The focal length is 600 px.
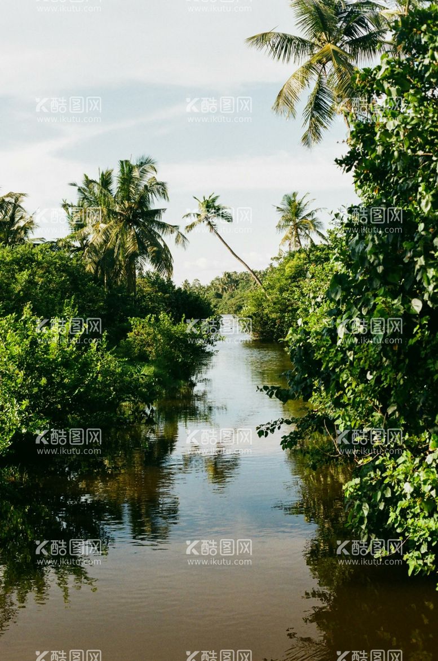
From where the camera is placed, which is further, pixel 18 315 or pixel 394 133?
pixel 18 315

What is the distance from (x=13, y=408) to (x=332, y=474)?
6.20 meters

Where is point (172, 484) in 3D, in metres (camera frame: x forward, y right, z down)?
(11.59, -0.91, 2.97)

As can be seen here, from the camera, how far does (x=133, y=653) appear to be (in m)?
6.18

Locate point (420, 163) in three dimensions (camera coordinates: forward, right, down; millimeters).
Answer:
(5238, 1764, -1457)

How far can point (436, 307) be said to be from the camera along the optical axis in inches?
194

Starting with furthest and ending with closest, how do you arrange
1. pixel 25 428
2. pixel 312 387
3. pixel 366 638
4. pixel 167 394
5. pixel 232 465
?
pixel 167 394, pixel 232 465, pixel 25 428, pixel 312 387, pixel 366 638

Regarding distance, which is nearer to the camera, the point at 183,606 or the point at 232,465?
the point at 183,606

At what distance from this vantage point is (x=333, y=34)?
19812 millimetres

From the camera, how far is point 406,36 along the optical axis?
5590 mm

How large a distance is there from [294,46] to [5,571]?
18.6 m

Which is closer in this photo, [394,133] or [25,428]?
[394,133]

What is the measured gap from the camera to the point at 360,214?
5441 mm

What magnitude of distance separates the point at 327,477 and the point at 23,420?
5890 millimetres

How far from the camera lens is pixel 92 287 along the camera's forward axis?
2533 centimetres

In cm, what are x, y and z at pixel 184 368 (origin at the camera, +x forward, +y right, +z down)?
(2559, -150, 164)

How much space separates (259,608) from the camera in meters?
7.01

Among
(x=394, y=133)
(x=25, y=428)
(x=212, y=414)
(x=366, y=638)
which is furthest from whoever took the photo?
(x=212, y=414)

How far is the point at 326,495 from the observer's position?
10664mm

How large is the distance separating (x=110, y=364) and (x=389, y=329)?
415 inches

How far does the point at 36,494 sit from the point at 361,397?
7.35 m

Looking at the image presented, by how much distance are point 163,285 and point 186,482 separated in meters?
30.4

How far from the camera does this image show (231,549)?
863 centimetres
